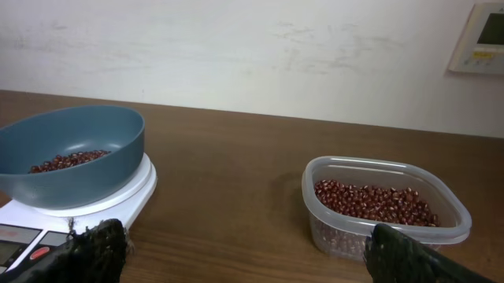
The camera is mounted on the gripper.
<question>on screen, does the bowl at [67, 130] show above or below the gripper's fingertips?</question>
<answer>above</answer>
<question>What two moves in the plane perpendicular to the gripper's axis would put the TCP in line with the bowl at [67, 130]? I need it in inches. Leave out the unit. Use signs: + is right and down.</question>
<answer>[-10.2, 2.5]</answer>
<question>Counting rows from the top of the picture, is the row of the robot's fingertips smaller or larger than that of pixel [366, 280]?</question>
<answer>smaller</answer>
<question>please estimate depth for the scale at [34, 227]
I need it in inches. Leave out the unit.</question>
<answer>10.8</answer>
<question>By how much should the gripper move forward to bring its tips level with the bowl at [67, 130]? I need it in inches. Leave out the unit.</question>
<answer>10.1</answer>
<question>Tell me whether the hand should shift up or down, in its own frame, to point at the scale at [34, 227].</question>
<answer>down</answer>
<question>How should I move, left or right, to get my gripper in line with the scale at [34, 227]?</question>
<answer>left</answer>
